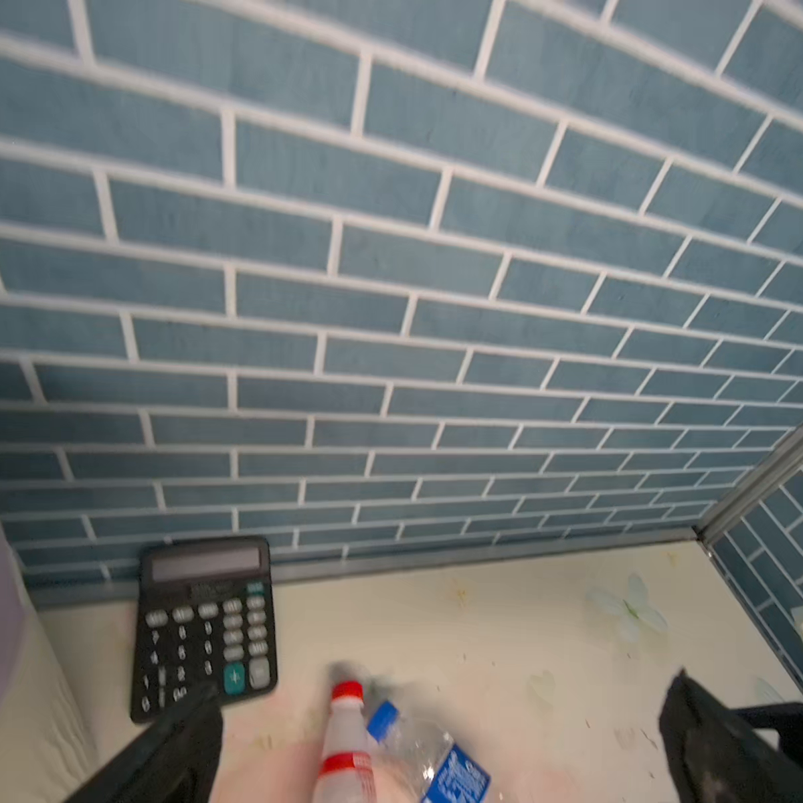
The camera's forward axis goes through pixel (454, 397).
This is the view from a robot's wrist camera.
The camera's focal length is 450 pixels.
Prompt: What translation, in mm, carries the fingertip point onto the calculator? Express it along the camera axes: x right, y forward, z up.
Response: [-230, 350, -105]

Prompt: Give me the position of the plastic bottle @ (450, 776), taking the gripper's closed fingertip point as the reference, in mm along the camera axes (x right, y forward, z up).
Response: [11, 288, -217]

